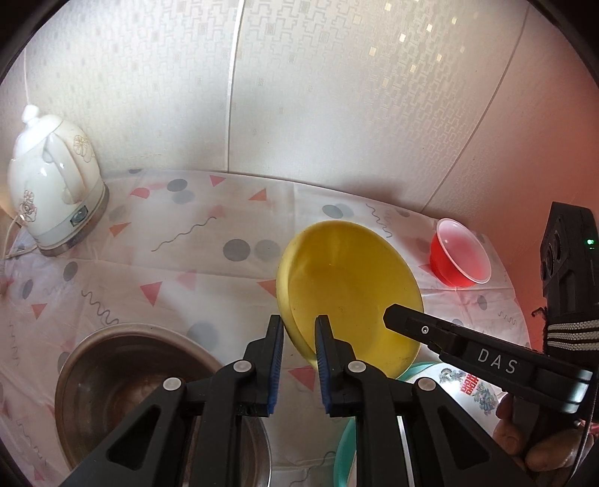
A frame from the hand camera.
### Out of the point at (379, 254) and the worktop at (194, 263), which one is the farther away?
worktop at (194, 263)

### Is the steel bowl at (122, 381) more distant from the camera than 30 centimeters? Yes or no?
no

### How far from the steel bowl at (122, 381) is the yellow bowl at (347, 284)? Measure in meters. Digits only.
0.218

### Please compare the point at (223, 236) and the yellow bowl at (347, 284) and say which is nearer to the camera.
yellow bowl at (347, 284)

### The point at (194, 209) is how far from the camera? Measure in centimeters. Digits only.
27.1

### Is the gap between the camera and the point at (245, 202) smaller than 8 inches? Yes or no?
no

